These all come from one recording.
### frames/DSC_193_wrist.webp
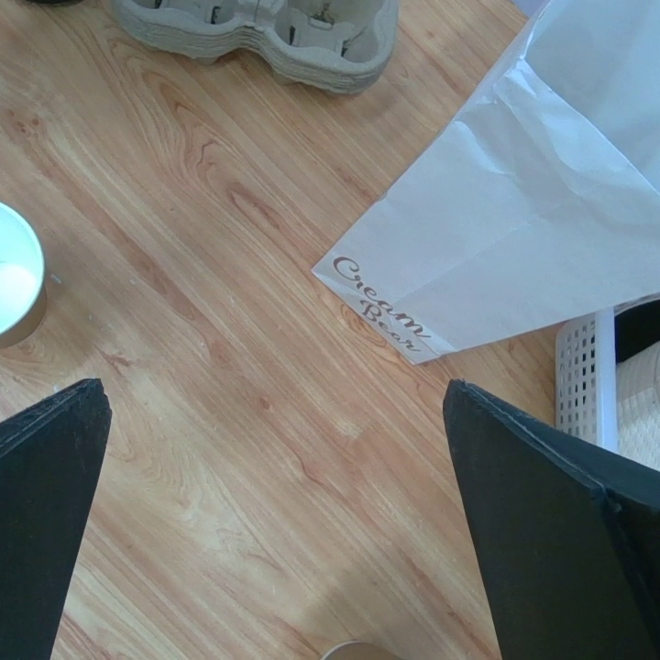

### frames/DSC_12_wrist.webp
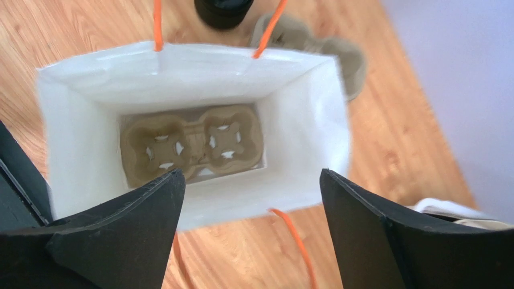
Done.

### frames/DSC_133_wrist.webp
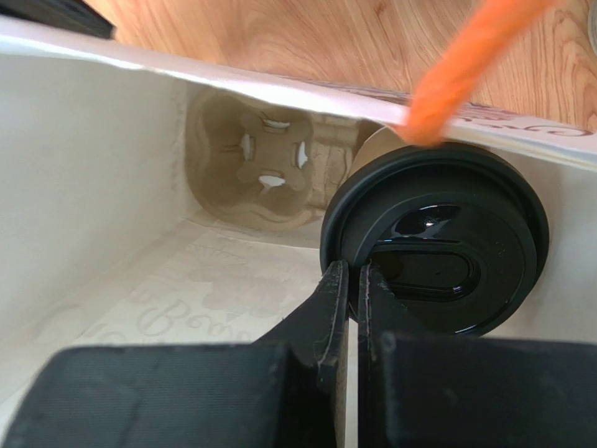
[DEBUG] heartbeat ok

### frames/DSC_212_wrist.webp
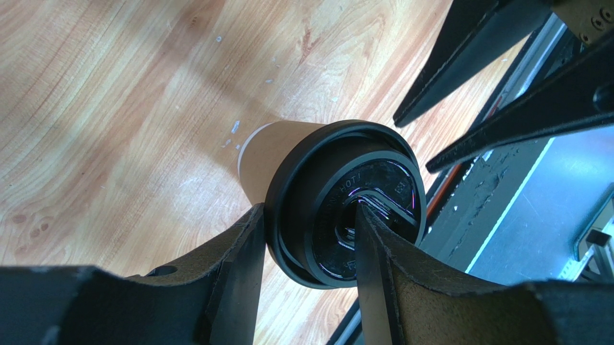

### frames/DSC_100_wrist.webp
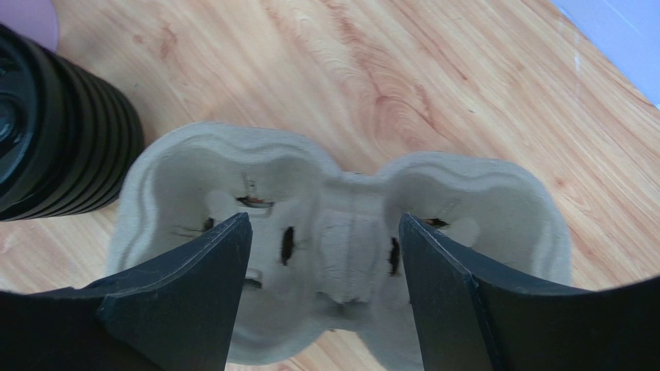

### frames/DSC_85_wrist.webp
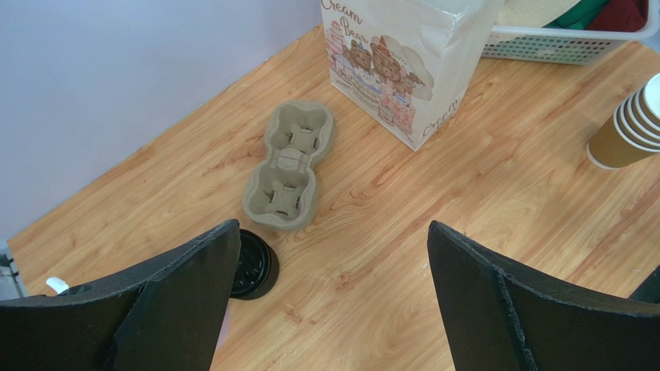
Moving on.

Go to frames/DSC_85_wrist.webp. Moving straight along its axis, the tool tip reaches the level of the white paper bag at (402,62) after 32 centimetres.
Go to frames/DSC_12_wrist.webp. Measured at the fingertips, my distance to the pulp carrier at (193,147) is 29 centimetres.
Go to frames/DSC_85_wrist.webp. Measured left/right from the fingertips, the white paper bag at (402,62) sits 9 centimetres right.
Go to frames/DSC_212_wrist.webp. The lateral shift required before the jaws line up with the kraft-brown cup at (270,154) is 2 centimetres left.
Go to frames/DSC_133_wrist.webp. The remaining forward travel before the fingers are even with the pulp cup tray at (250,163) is 15 centimetres.
